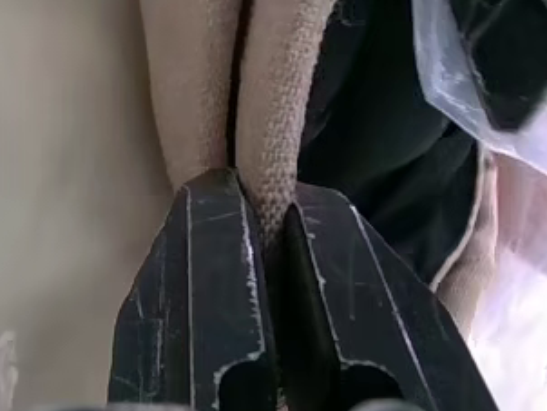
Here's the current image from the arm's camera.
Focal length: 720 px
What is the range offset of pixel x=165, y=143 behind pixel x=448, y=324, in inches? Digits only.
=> 1.7
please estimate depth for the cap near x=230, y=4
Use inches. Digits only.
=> 3.8
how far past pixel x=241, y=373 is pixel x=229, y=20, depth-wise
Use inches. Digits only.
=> 1.3
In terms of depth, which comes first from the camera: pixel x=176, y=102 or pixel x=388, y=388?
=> pixel x=388, y=388
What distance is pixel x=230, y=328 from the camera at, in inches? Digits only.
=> 2.6
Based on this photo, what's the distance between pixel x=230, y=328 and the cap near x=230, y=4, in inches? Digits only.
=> 1.9
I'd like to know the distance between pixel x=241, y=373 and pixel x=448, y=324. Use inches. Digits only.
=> 0.8
